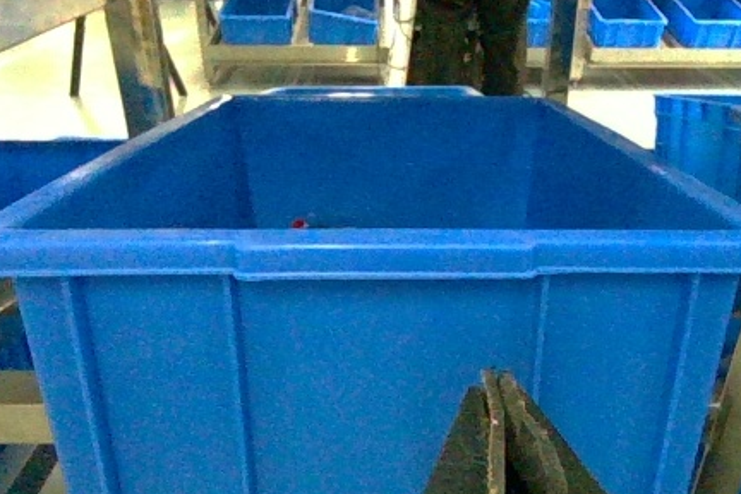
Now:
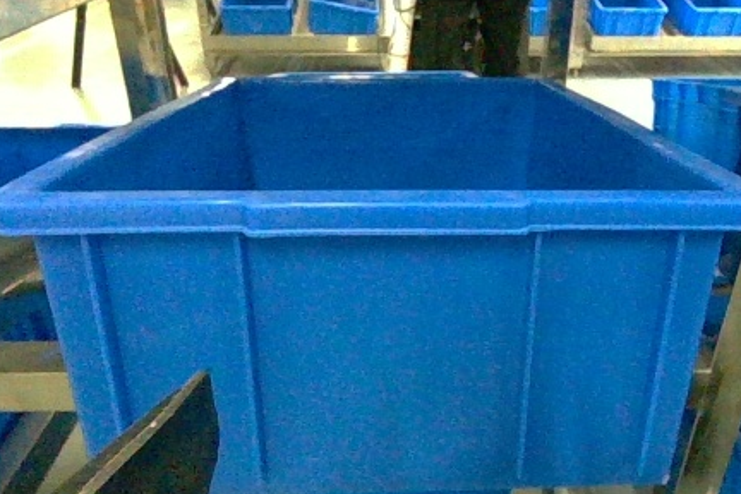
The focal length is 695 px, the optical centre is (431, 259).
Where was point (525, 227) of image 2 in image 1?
[532, 270]
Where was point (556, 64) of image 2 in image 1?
[558, 76]
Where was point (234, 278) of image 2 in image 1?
[223, 323]
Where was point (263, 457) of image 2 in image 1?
out of view
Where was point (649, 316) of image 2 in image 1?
[662, 362]
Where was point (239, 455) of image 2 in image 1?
out of view
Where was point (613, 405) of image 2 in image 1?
[623, 453]
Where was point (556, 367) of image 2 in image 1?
[564, 415]
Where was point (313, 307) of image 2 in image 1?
[307, 353]
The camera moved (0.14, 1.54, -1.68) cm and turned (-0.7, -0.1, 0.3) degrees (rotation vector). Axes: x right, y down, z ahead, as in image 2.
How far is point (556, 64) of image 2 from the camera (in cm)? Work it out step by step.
Same point in image 1: (558, 76)
Lens distortion: small
Corrected for the turn = (558, 76) rotated by (0.7, 0.1, -0.3) degrees = (559, 66)
Parallax in x = 559 - 556 = 3 px, too small to triangulate
Depth ~ 110.6 cm
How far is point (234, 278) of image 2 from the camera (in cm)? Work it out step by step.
Same point in image 1: (223, 323)
Lens distortion: small
Corrected for the turn = (223, 323) rotated by (0.7, 0.1, -0.3) degrees = (225, 315)
Parallax in y = 315 - 278 = 37 px
Pixels from centre = 315 - 259 = 56 px
Depth = (focal length * move down - pixels from centre * move ahead) / parallax = (695 * 1.54 - 56 * (-1.68)) / 37 = (1070.3 - (-94.08)) / 37 = 1164.38 / 37 = 31.5 cm
